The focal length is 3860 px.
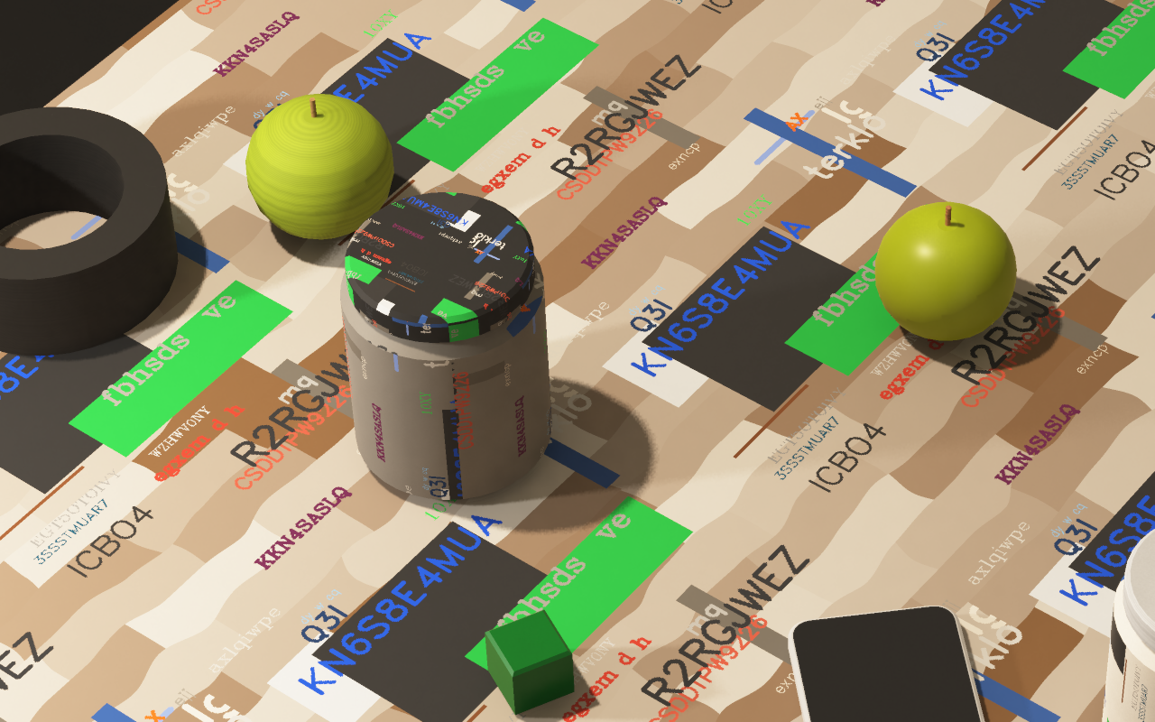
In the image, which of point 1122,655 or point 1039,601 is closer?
point 1122,655

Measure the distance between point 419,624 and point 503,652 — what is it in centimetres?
6.1

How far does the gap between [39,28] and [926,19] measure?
1.463m

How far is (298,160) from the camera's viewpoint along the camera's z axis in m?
1.741

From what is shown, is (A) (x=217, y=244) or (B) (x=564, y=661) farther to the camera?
(A) (x=217, y=244)

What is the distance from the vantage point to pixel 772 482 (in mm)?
1669

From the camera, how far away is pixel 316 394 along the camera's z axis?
1715 millimetres

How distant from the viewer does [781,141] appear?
182.1 cm

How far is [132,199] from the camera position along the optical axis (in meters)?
1.738

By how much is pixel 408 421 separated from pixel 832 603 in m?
0.194

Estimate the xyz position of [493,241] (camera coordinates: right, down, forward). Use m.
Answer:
(-0.035, -0.050, 1.619)

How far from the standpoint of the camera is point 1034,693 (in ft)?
5.189

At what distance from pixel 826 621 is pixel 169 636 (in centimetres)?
27.5

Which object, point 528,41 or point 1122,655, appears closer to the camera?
point 1122,655

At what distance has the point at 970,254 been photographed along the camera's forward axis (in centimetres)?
168.6

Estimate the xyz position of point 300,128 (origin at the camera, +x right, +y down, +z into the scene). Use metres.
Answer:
(-0.126, -0.105, 1.747)

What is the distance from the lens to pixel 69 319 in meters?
1.725
